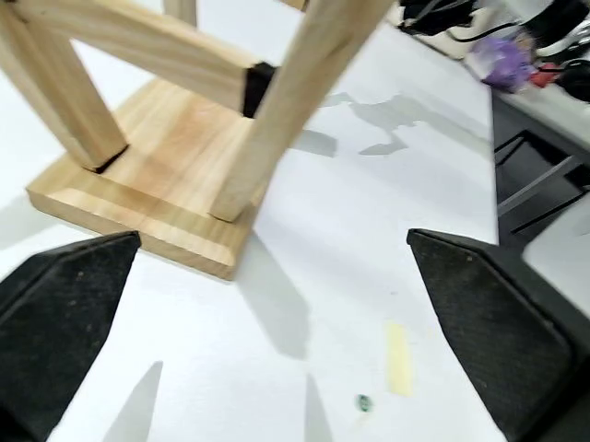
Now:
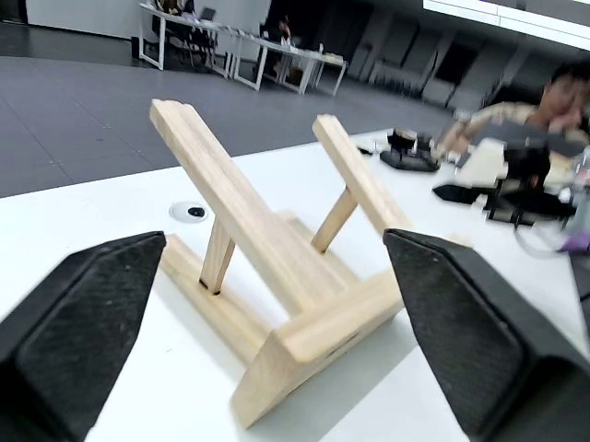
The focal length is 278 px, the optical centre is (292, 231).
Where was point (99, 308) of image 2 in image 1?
on the gripper
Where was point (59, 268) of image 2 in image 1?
on the gripper
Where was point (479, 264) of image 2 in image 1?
on the gripper
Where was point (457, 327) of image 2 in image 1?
on the gripper
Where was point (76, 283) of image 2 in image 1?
on the gripper
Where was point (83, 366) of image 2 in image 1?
on the gripper
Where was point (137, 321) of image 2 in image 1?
on the gripper
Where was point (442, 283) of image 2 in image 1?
on the gripper
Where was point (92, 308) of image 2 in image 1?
on the gripper
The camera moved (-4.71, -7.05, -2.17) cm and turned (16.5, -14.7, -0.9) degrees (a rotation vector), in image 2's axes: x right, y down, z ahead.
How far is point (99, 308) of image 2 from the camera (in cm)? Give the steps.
In image 1: it moves with the camera, so can't triangulate
Depth ≈ 6.8 cm
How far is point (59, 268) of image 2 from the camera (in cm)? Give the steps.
In image 1: it moves with the camera, so can't triangulate
Depth ≈ 6.7 cm
